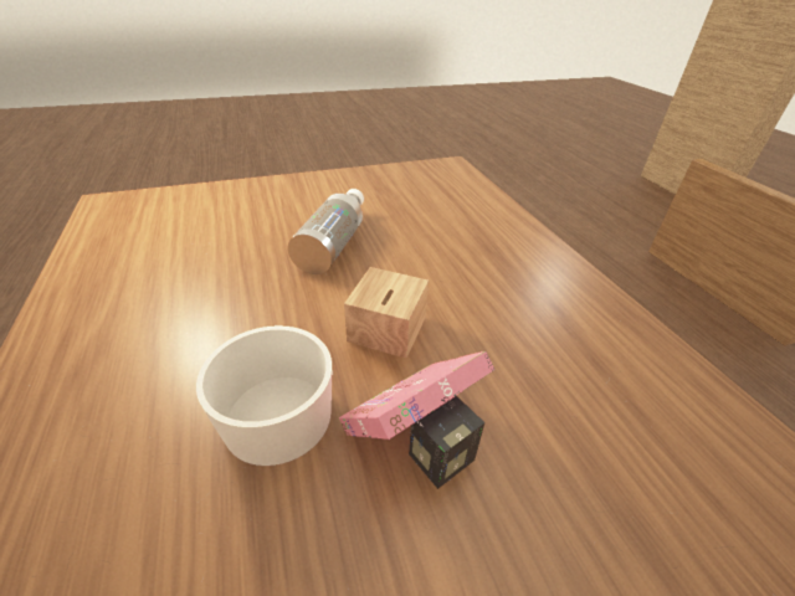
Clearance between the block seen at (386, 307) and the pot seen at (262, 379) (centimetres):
6cm
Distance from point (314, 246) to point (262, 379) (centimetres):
20cm
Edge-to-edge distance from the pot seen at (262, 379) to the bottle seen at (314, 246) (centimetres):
17cm
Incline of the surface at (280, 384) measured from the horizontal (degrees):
2°
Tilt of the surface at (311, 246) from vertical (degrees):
0°
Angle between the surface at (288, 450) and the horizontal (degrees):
84°
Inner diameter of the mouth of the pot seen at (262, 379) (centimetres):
10cm
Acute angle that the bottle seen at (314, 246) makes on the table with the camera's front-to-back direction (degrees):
14°
